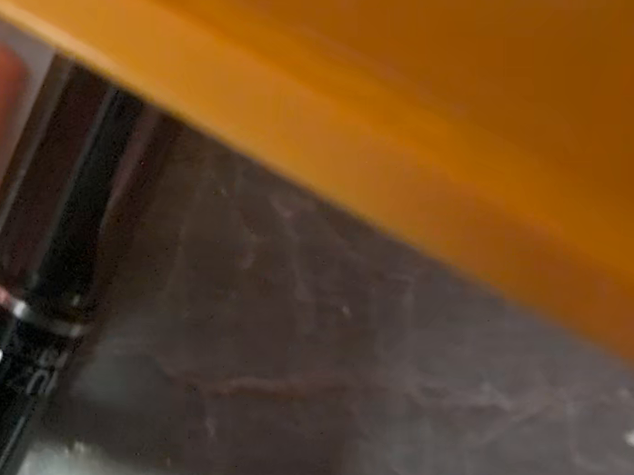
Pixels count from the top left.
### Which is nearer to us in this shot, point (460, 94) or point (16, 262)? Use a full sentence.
Point (460, 94) and point (16, 262) differ in depth, and the closer of them is point (16, 262).

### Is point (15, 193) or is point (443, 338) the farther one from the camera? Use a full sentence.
Of point (15, 193) and point (443, 338), the one with the larger depth is point (443, 338).

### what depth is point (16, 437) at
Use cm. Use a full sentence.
The camera sees point (16, 437) at a depth of 9.5 cm.

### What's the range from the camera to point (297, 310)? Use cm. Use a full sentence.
The photo places point (297, 310) at a depth of 11.9 cm.

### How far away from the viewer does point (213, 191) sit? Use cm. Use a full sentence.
From the lens, point (213, 191) is about 11.1 cm away.

